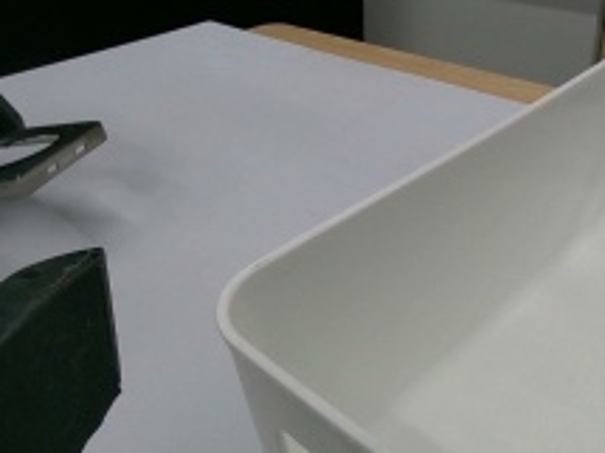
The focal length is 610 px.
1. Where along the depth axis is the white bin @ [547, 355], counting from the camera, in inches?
9.6 in.
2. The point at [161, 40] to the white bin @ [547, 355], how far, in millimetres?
612 mm.
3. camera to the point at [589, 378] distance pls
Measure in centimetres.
23.3 cm.
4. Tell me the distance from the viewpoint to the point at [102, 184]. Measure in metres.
0.421 m.
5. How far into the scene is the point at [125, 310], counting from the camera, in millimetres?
301 mm.
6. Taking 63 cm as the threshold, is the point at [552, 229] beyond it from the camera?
No.
